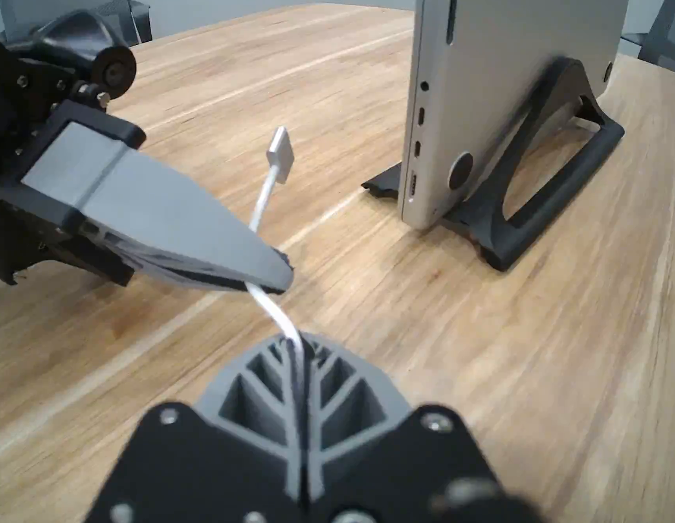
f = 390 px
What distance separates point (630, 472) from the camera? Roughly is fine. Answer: Approx. 12 cm.
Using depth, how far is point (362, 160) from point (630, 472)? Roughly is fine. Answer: Approx. 22 cm.
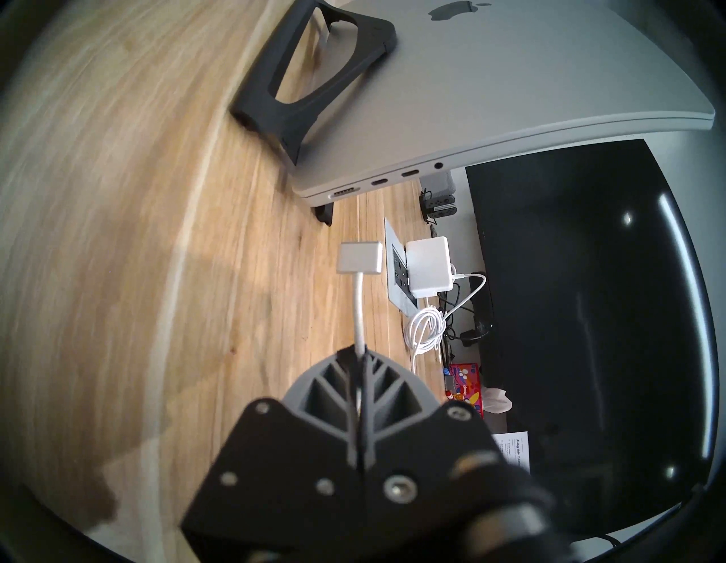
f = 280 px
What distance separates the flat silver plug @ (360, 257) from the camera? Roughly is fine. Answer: Approx. 11 cm.
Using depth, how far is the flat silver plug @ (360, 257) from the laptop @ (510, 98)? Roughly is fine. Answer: Approx. 10 cm.
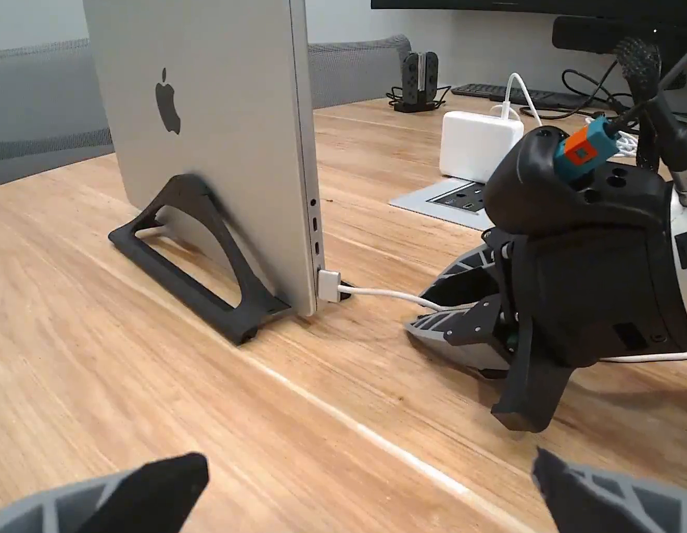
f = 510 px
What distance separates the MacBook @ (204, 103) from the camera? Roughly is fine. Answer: Approx. 32 cm.
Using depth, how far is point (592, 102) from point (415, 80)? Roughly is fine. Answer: Approx. 46 cm.
